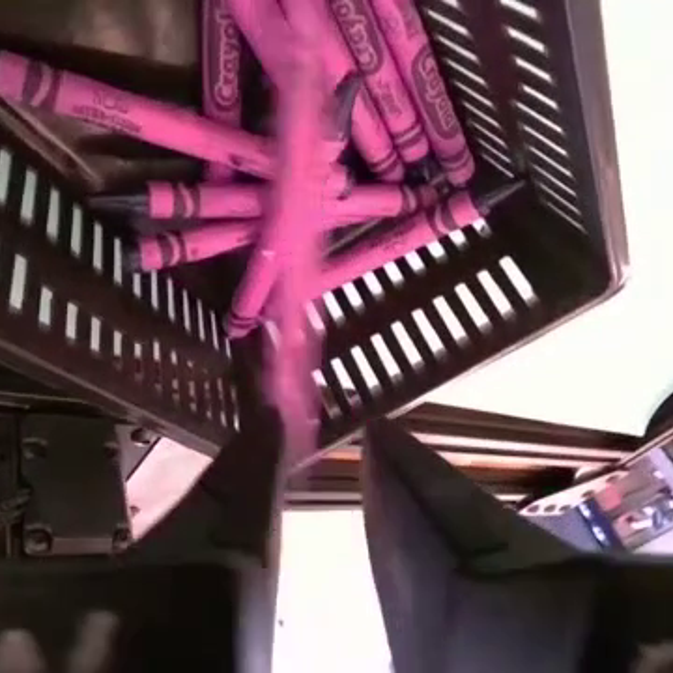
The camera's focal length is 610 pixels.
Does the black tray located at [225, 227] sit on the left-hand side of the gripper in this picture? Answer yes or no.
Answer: Yes.
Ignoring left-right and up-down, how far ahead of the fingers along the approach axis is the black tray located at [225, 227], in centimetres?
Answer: 7.3
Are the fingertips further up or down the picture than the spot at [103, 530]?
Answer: Up.
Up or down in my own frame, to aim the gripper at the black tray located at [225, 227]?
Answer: up
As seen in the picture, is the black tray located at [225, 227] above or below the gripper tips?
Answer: Above.
